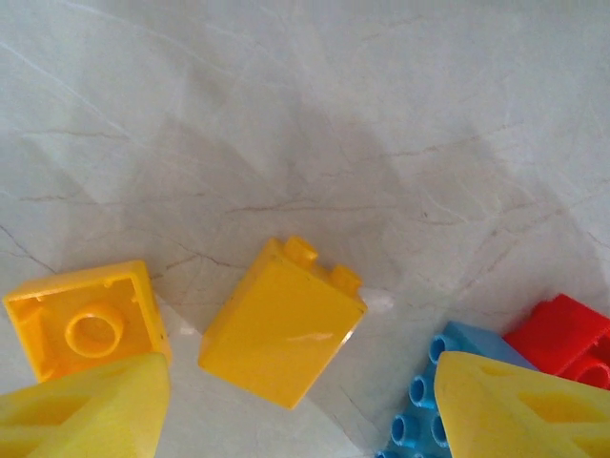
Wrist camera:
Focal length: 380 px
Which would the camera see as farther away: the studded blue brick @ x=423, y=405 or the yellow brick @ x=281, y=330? the studded blue brick
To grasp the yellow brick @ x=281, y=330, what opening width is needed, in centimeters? approx. 3.3 cm
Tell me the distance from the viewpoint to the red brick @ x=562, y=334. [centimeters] approx. 11.3 cm
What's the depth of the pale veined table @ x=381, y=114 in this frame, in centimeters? approx. 10.3 cm
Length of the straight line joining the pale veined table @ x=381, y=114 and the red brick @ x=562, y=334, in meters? approx. 0.086 m
